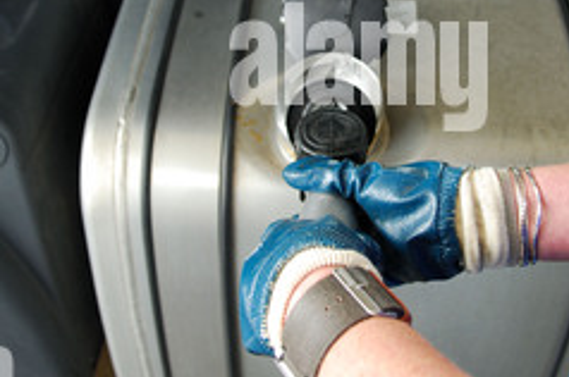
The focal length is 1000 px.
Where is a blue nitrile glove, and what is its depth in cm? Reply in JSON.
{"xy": [398, 211], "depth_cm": 68.2}
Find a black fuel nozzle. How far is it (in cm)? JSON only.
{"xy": [333, 134], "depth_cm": 72.3}
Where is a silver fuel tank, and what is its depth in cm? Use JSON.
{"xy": [235, 139], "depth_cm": 79.3}
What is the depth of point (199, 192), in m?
0.78
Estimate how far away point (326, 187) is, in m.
0.69
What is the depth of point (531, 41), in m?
0.88
